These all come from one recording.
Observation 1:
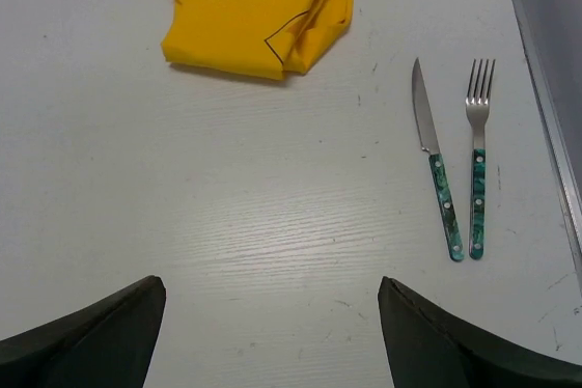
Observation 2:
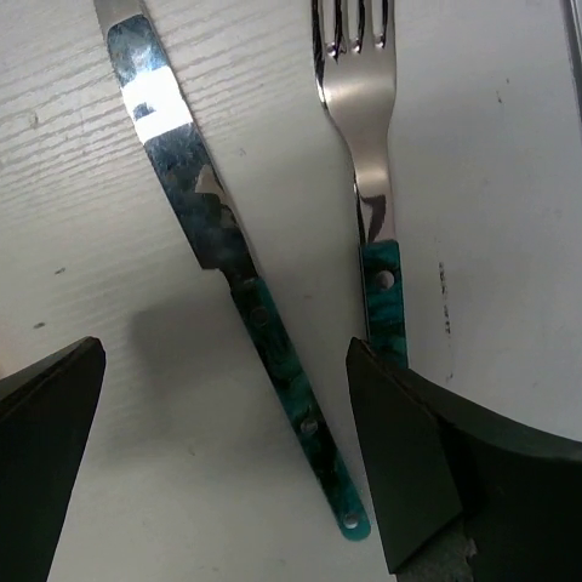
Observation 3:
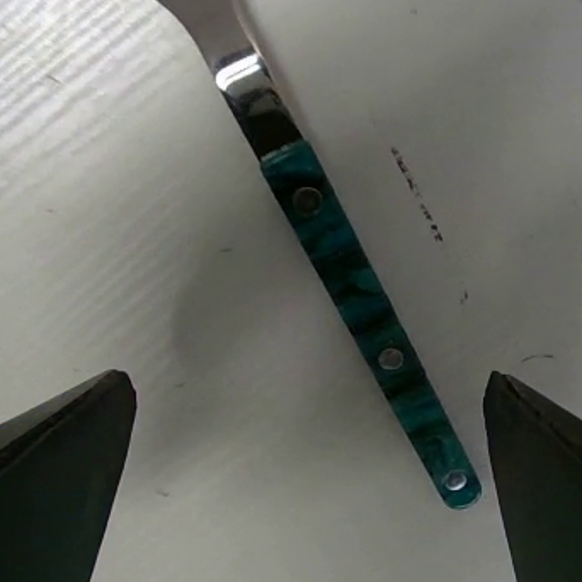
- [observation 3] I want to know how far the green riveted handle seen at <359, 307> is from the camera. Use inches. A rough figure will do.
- The distance between the lens and the green riveted handle seen at <359, 307> is 6 inches.
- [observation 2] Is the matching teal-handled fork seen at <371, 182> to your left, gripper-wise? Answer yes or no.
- no
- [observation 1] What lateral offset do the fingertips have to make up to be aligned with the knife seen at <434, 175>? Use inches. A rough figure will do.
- To be in line with the knife seen at <434, 175>, the fingertips should slide 6 inches to the right.
